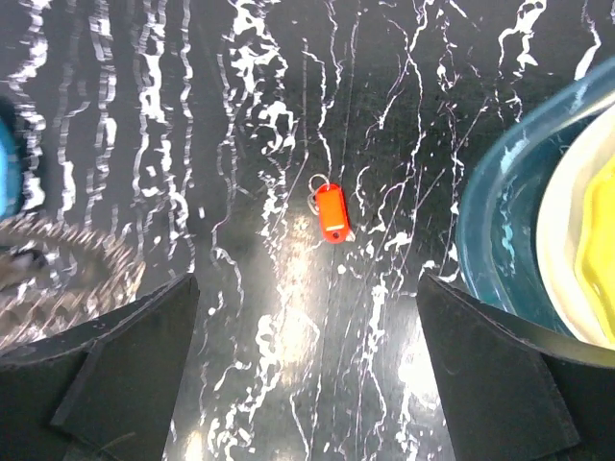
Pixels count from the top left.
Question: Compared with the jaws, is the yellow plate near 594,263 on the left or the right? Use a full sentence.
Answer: To grasp the yellow plate near 594,263, the jaws have to slide right.

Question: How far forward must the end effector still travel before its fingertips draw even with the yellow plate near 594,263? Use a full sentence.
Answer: For the fingertips to be even with the yellow plate near 594,263, the arm must advance 59 mm.

